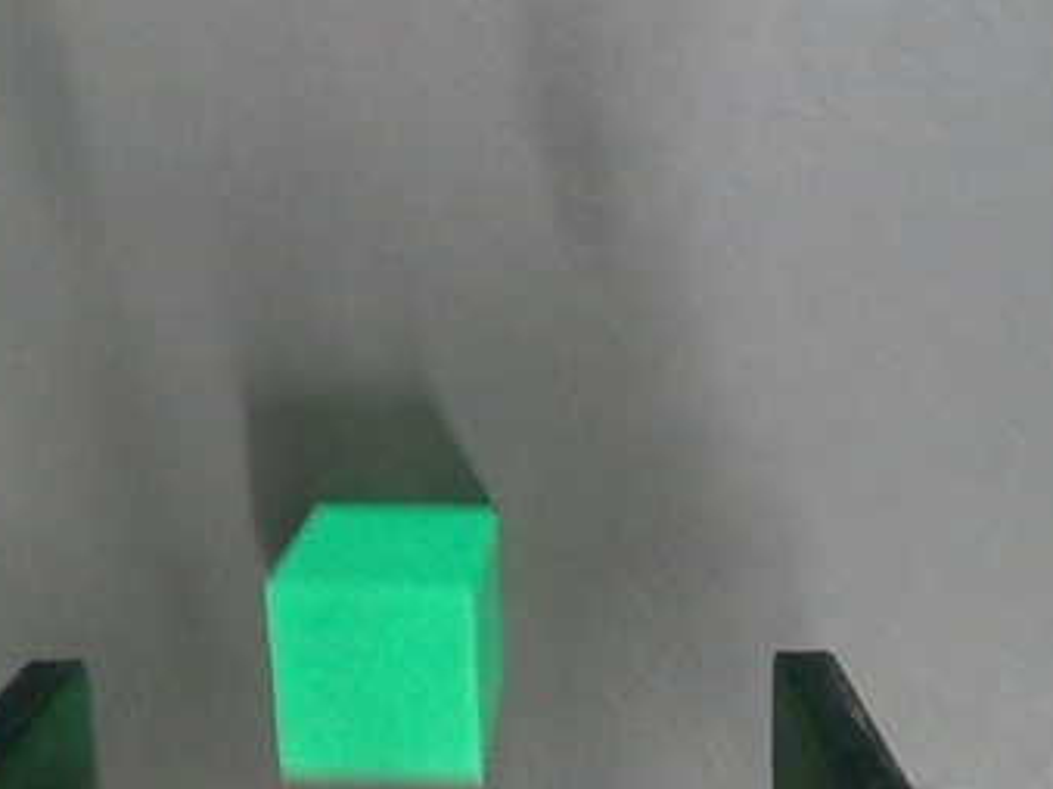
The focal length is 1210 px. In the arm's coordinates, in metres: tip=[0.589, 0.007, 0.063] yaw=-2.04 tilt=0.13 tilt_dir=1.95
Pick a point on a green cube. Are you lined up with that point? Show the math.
Green cube: pixel (383, 594)
Where the gripper would land: (469, 618)
Gap right in the image ≈ -0.014 m
Gap up in the image ≈ 0.004 m
Image right, in the arm's axes = (cos(yaw), sin(yaw)) = (cos(-2.04), sin(-2.04)) = (-0.452, -0.892)
Image up, in the arm's axes = (-sin(yaw), cos(yaw)) = (0.892, -0.452)
Move = gap right * image right + gap up * image up = -0.014 * (-0.452, -0.892) + 0.004 * (0.892, -0.452) = (0.010, 0.011) m
Target = tip + move = (0.589, 0.007) + (0.010, 0.011) = (0.599, 0.018) m
Distance to move = sqrt(0.010^2 + 0.011^2) = 0.015 m
Lined up (within 0.02 m)? 0.015 < 0.02, so yes
